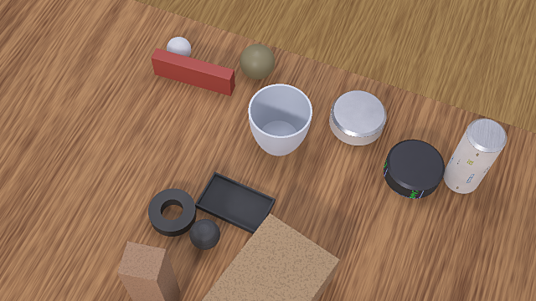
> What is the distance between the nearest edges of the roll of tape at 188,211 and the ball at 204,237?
Approximately 7 mm.
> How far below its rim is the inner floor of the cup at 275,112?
Approximately 76 mm.
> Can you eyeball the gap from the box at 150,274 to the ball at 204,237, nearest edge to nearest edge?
Approximately 60 mm.
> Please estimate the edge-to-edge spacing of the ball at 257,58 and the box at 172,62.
Approximately 17 mm.
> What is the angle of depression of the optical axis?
Approximately 61°.
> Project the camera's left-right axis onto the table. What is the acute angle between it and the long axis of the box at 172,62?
Approximately 18°.
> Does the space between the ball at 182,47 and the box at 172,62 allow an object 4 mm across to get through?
Yes.
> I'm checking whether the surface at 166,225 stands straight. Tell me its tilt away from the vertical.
Approximately 90°.
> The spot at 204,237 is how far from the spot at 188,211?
Approximately 57 mm.
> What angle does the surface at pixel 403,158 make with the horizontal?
Approximately 0°.
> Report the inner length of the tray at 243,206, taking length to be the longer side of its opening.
Approximately 95 mm.
